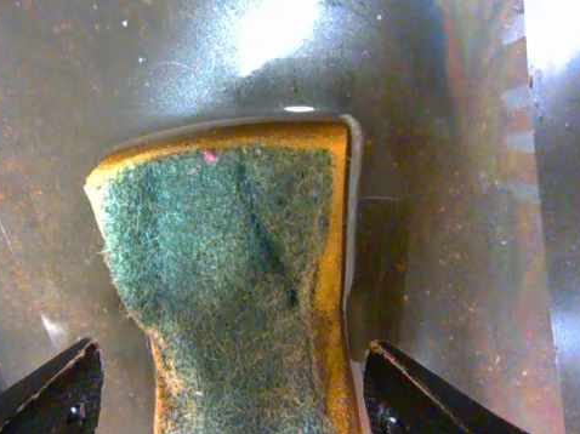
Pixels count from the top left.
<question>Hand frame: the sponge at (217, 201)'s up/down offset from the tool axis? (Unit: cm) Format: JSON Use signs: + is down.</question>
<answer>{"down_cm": -4.2}</answer>
